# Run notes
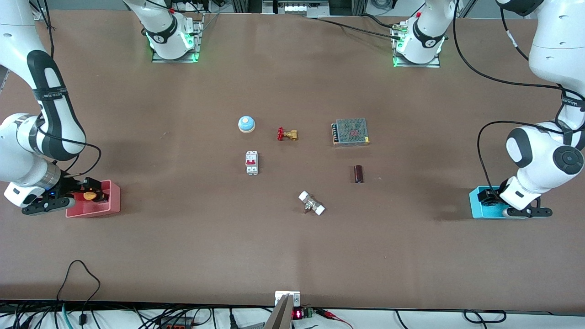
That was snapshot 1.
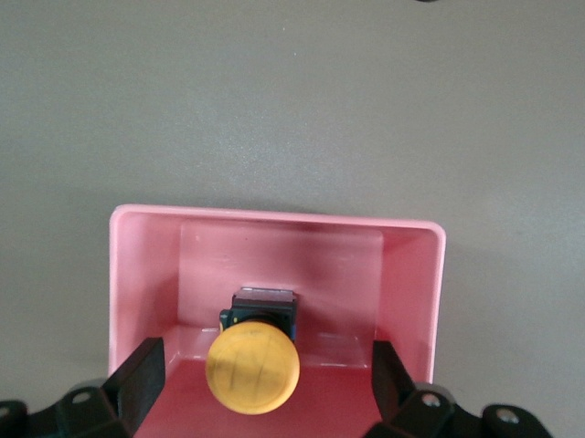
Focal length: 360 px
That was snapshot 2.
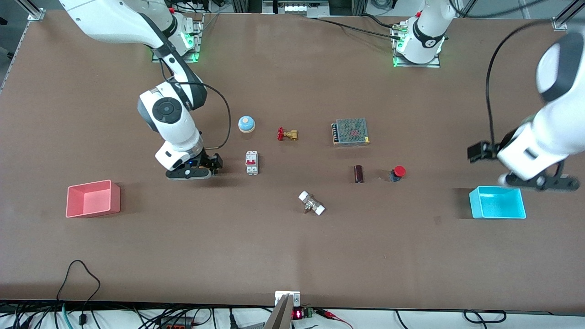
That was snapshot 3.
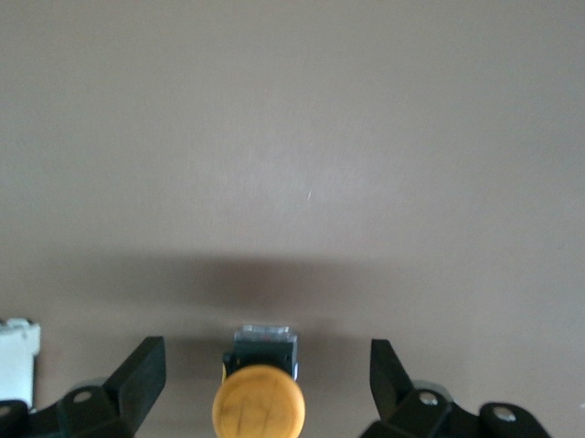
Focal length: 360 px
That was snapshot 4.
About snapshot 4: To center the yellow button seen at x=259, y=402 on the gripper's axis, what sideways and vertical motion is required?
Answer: left: 0.4cm, down: 1.4cm
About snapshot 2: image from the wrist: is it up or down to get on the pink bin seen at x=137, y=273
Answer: up
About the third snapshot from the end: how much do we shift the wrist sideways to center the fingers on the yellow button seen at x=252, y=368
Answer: left: 0.6cm
